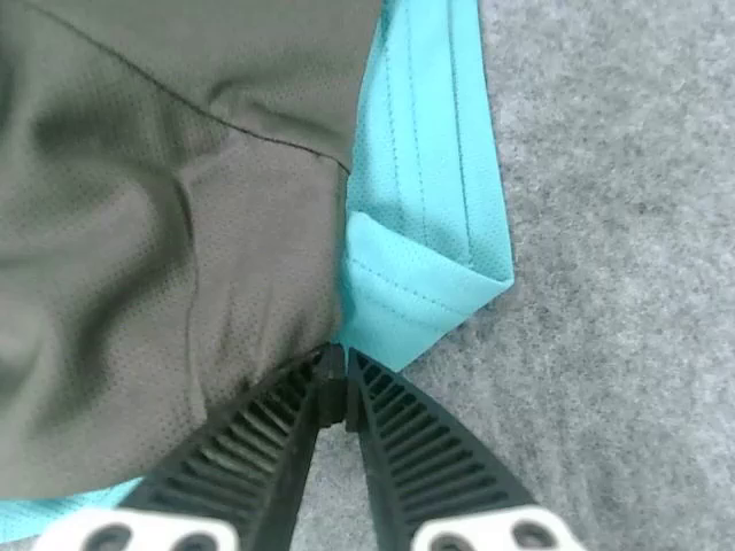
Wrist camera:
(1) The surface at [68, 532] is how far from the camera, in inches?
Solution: Somewhere near 2.7 in.
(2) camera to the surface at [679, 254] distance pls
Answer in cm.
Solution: It's roughly 13.8 cm from the lens.
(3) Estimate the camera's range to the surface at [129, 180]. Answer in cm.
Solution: About 13.9 cm from the camera.
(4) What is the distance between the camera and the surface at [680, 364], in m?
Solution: Somewhere near 0.134 m.
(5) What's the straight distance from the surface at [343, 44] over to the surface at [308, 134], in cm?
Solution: About 2.9 cm.
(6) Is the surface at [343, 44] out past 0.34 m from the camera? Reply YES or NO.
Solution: NO.
